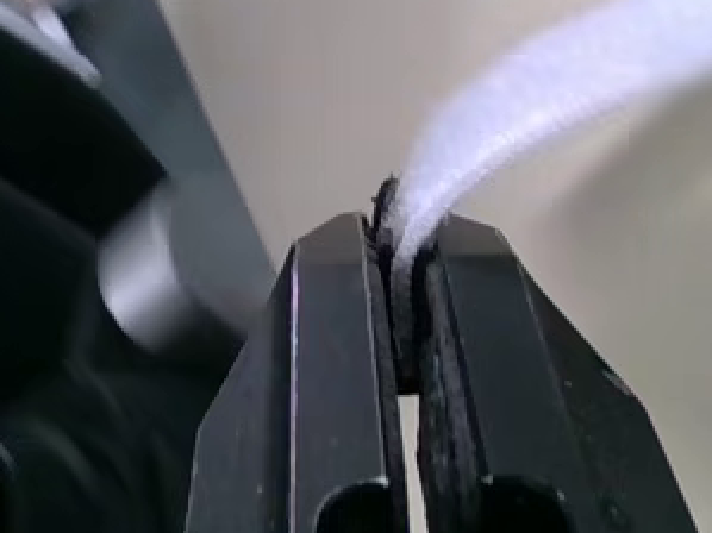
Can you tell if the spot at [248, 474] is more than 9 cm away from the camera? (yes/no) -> No.
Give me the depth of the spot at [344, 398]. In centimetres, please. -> 7.0 cm.
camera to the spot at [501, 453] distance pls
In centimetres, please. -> 6.6 cm.
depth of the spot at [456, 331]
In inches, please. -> 3.0 in.
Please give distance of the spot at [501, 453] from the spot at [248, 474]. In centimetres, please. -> 1.8 cm.
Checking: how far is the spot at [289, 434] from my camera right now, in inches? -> 2.7 in.
